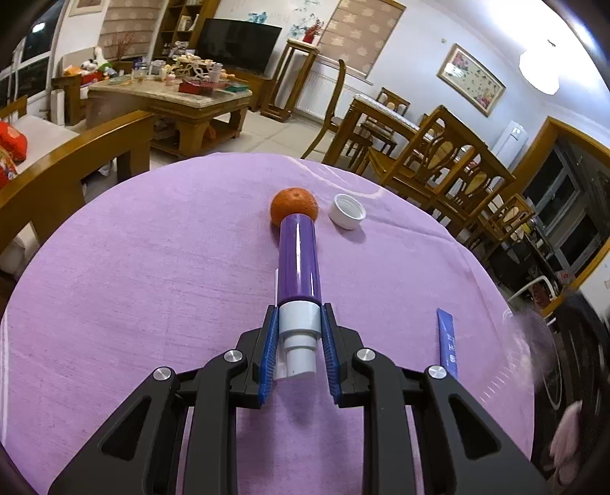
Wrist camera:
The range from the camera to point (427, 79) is 2178mm.
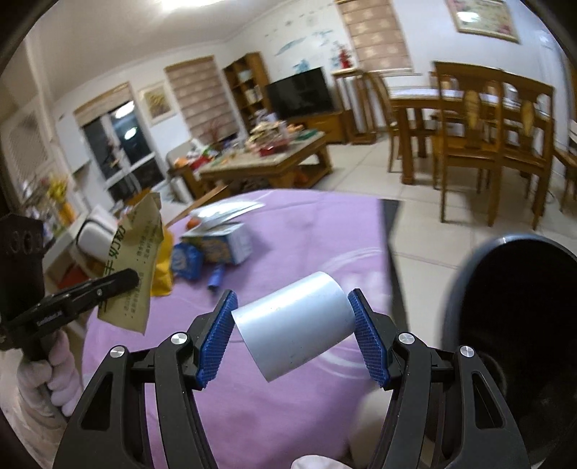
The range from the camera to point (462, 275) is 189mm.
